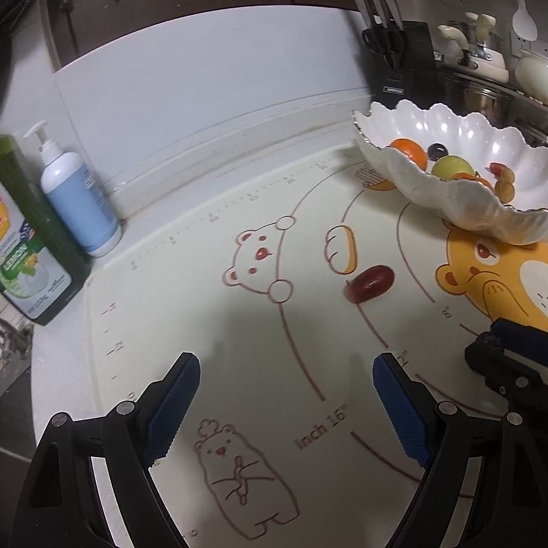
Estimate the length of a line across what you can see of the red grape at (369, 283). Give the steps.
True span ≈ 1.9 cm
Endpoints: (363, 271), (376, 297)
Span in the image = √((376 − 363)² + (297 − 271)²) = 29 px
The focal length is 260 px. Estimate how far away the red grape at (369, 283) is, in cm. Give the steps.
Depth = focal length × true span ÷ span in the image = 260 × 1.9 ÷ 29 = 17.0 cm
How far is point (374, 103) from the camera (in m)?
0.259
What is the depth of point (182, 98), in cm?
26.4
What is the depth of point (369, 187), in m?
0.255
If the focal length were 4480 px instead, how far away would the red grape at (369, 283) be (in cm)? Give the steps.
Depth = focal length × true span ÷ span in the image = 4480 × 1.9 ÷ 29 = 293.5 cm
